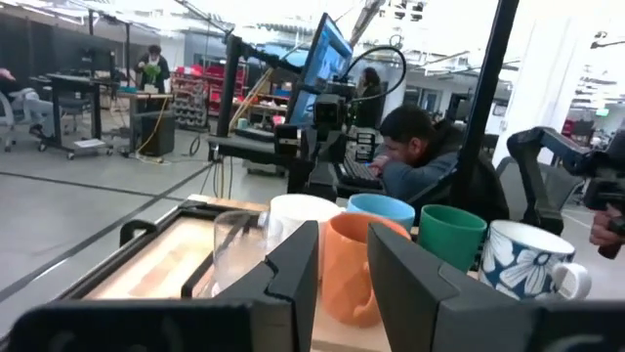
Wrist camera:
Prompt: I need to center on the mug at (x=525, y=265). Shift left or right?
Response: Right.

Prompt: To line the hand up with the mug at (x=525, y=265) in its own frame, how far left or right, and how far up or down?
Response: Right by 21.0 cm, down by 14.2 cm.

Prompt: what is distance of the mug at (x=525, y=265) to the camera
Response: 32.9 cm.

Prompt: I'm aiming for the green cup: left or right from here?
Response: Right.

